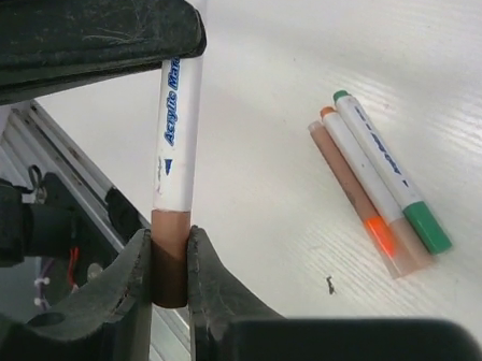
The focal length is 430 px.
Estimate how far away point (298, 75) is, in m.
0.325
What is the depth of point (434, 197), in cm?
24.9
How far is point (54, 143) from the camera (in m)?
0.593
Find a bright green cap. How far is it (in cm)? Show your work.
Location: (417, 213)
Edges: (411, 204), (444, 252)
Apparent span = √((444 − 411)² + (252 − 204)²) = 58 px
Physical span ≈ 3.1 cm
Depth = focal length × physical span / apparent span = 430 × 3.1 / 58 = 23.0 cm
